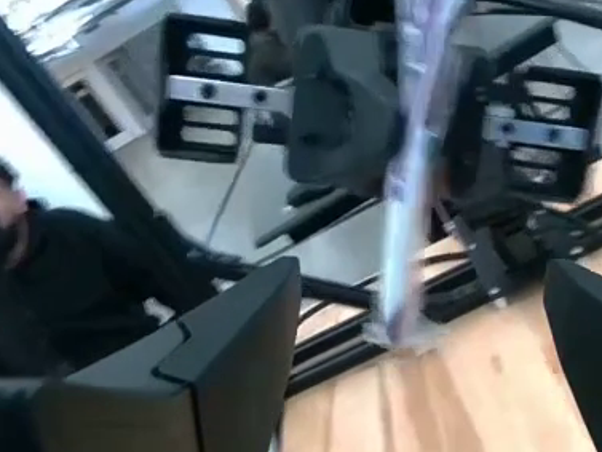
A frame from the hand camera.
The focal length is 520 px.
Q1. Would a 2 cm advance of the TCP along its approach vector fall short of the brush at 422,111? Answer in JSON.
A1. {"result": true}

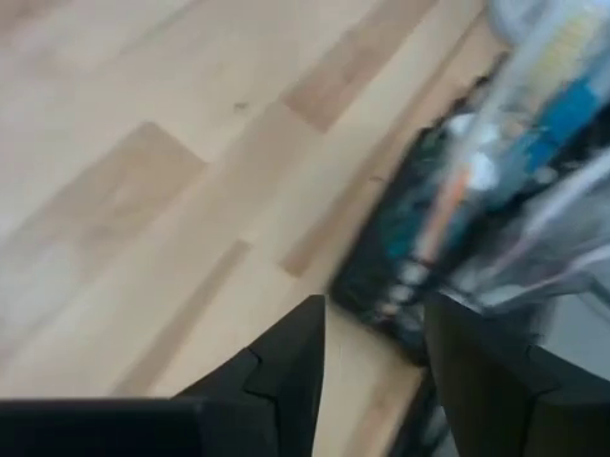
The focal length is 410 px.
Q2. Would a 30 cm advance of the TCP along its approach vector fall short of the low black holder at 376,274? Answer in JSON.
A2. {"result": false}

